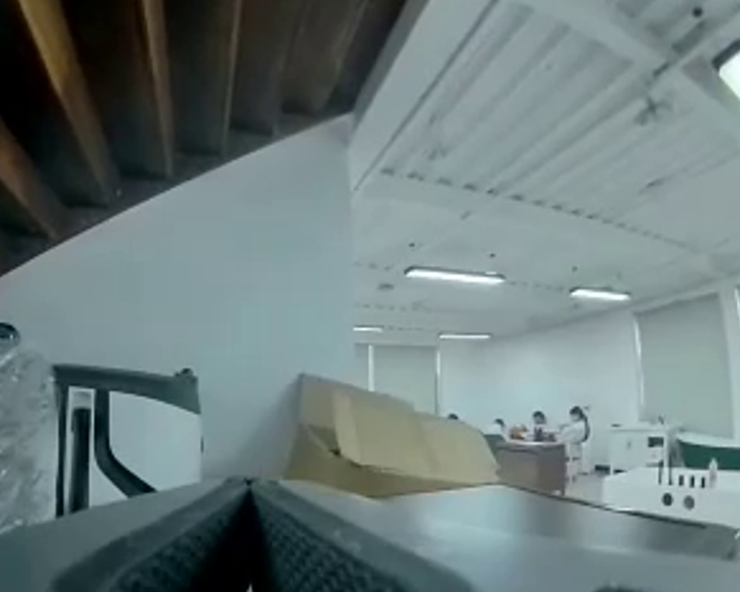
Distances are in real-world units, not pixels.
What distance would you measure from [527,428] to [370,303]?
2.919m

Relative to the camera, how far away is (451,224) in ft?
10.915

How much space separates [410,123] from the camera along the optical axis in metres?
1.864

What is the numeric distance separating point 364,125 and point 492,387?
4.930 metres

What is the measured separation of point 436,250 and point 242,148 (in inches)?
99.33

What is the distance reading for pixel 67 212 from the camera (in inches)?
47.31

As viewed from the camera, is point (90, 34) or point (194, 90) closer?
point (90, 34)

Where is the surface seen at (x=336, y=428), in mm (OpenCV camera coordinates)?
(-73, 338, 963)

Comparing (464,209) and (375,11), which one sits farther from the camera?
(464,209)

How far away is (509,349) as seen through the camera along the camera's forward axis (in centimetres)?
603.2

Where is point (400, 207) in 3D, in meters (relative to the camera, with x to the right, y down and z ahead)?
(0.243, -0.667, 2.959)

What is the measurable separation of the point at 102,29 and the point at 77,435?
1053 mm

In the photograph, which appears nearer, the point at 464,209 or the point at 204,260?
the point at 204,260

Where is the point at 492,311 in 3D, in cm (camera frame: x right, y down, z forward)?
(167.3, 20.4, 547.4)

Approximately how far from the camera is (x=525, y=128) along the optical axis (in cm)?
229.2

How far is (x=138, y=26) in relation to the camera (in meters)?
0.705

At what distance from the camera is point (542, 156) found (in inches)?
101.31

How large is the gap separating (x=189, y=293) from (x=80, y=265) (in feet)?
1.542

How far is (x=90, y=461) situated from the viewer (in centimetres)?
72.5

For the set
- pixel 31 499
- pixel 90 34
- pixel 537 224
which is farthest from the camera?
pixel 537 224

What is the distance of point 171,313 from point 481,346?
5.292 meters

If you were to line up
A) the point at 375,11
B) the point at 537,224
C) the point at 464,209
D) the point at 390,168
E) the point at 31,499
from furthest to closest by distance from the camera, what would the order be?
the point at 537,224, the point at 464,209, the point at 390,168, the point at 375,11, the point at 31,499

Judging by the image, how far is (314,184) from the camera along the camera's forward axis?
174.3cm
